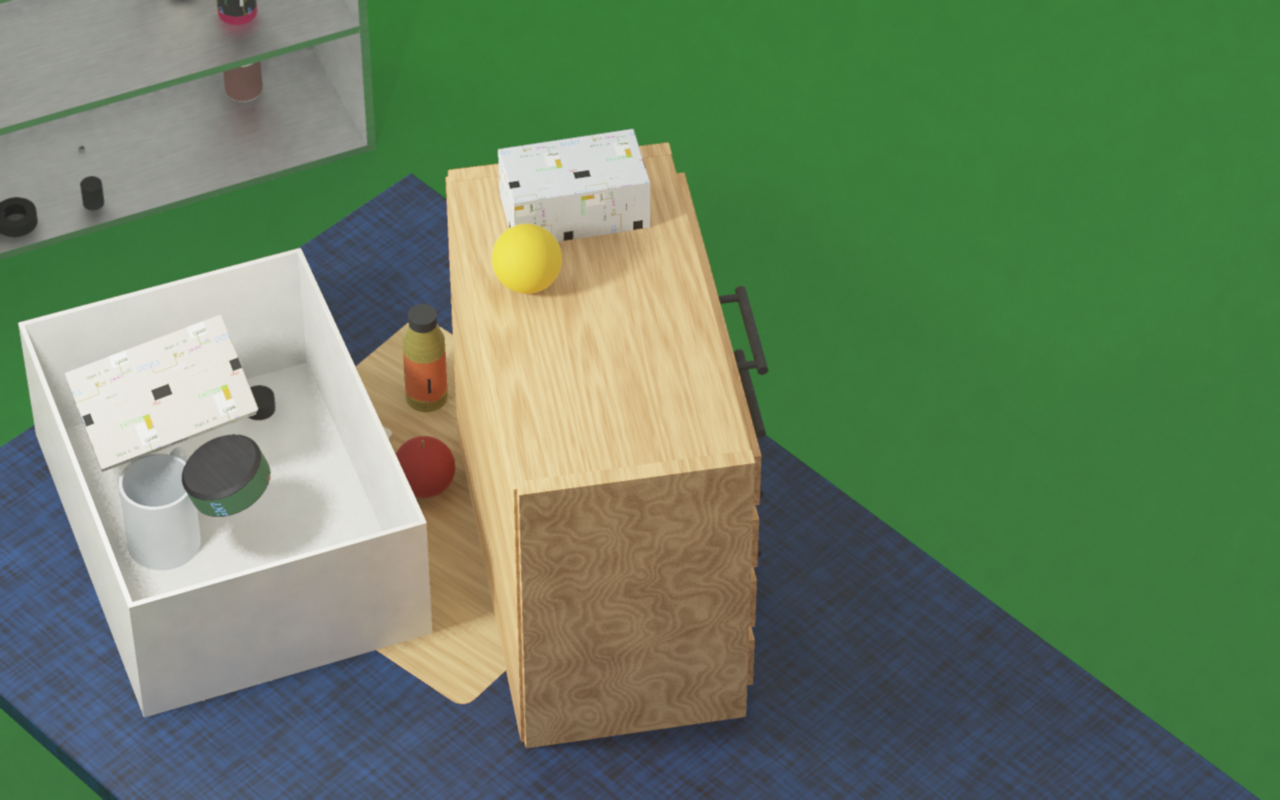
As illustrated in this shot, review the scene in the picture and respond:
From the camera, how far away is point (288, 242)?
5.626m

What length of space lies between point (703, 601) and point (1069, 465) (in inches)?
60.14

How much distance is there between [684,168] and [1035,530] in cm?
79.7

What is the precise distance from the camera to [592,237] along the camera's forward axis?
397.7cm

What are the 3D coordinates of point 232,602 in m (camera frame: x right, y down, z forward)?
(-0.394, 0.196, 3.982)

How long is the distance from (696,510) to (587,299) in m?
0.247

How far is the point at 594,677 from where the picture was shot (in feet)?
13.025

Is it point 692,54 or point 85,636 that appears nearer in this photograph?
point 85,636

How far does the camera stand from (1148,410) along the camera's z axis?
17.785 feet

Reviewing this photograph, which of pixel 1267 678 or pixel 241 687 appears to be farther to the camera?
pixel 1267 678

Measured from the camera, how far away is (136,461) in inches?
163.50

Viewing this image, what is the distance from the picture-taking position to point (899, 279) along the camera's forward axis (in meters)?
5.582

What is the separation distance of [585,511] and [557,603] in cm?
13.0

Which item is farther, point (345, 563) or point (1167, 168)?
point (1167, 168)

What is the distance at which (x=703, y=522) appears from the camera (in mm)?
3830

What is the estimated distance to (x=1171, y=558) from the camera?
17.221 ft

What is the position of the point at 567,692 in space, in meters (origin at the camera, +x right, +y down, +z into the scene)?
(-0.070, 0.283, 3.980)
